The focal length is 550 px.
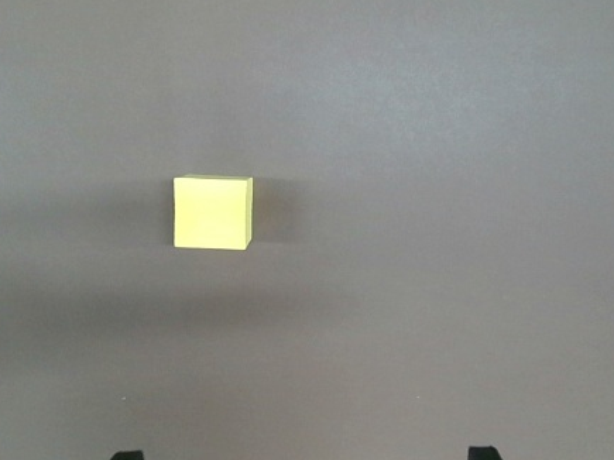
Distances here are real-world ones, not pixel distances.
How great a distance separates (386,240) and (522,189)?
5.66 inches

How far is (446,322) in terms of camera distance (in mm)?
549

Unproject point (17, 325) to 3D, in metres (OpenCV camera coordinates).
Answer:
(-0.287, 0.095, 0.555)

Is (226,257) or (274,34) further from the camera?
(226,257)

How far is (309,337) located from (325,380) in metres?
0.049

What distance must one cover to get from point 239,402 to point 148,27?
1.224 ft

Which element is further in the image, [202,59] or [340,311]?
[340,311]

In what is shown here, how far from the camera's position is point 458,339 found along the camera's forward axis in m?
0.552

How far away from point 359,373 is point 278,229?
17.2 cm

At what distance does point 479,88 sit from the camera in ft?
1.681

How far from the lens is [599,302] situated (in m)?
0.543

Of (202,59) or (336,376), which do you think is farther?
(336,376)

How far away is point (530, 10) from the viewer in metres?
0.501

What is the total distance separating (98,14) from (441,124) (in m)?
0.327

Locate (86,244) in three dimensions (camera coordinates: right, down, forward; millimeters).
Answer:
(-212, 15, 541)

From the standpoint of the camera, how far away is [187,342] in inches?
21.89

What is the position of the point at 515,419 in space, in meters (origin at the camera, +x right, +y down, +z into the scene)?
(0.226, 0.205, 0.565)

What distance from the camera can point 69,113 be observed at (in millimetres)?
522

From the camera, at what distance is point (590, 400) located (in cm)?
56.1

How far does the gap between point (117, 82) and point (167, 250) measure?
0.527ft

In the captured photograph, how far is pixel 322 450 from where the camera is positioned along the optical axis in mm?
574
